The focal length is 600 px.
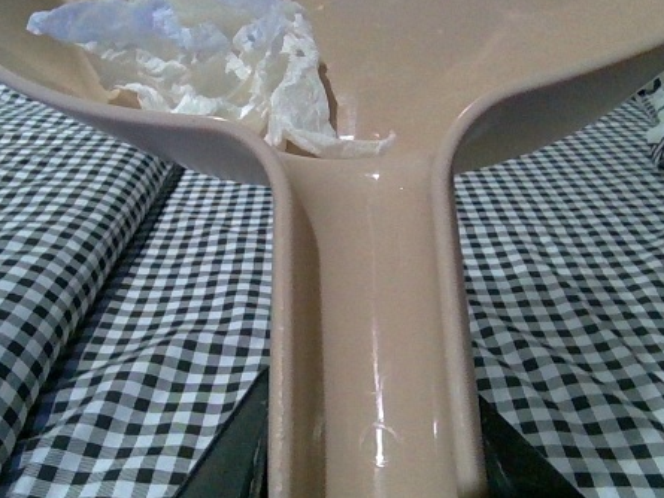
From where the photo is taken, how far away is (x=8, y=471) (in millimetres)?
369

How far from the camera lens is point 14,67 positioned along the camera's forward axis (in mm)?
136

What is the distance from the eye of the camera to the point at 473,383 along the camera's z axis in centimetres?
8.1

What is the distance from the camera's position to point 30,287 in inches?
17.53

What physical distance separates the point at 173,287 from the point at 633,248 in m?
0.466

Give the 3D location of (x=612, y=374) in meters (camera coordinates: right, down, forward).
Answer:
(0.209, 0.094, 0.449)

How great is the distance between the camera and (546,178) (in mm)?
792

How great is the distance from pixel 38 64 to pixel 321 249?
10.2 centimetres

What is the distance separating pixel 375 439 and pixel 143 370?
394 millimetres

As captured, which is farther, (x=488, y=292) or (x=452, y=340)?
(x=488, y=292)

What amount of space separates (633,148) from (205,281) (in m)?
0.652

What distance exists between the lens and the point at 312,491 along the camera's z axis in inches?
3.06

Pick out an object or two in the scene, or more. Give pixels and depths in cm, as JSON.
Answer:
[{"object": "trash", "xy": [205, 52], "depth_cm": 15.4}, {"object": "pale pink dustpan", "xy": [427, 30], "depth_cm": 17.1}]

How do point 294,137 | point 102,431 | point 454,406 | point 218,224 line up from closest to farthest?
point 454,406 < point 294,137 < point 102,431 < point 218,224

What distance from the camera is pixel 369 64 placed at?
168 millimetres

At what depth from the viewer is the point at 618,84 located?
10.4cm

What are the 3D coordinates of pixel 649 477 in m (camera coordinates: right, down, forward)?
(0.194, 0.140, 0.367)

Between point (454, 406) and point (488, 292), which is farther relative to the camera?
point (488, 292)
